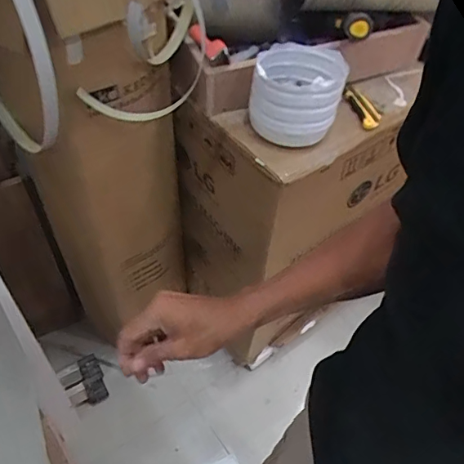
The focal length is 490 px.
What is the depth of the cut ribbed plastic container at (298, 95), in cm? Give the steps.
Endpoints: (297, 43), (297, 147)
True size ≈ 20.2 cm
Size in the image = 147 − 43 = 104 px
Distance = focal length × true size ÷ size in the image = 490 × 20.2 ÷ 104 = 95.2 cm
